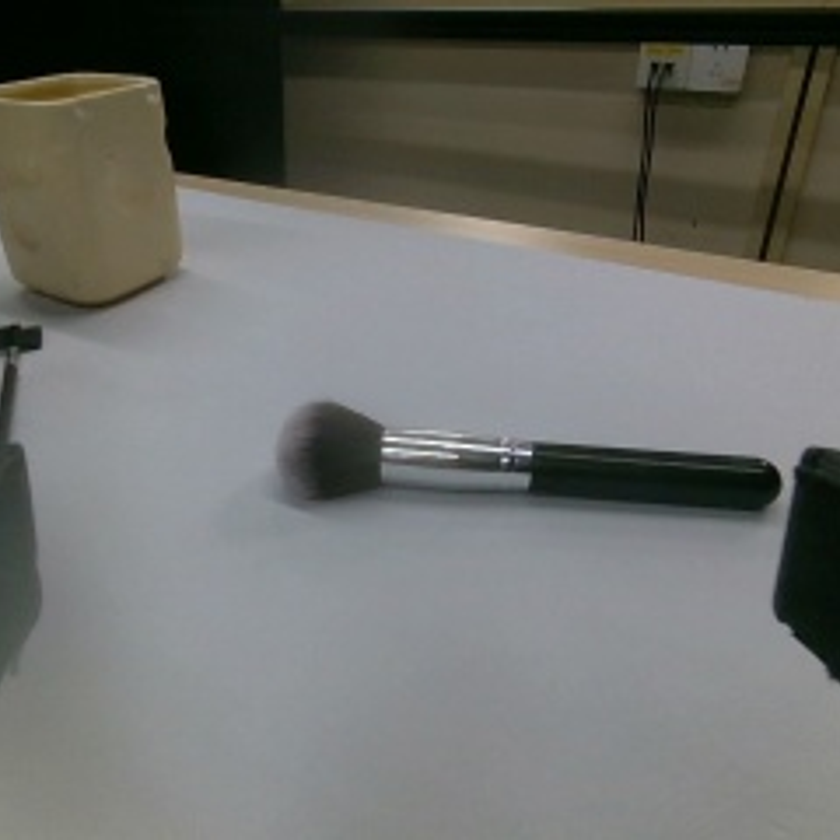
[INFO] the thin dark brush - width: 3.3 cm
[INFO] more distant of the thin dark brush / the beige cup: the beige cup
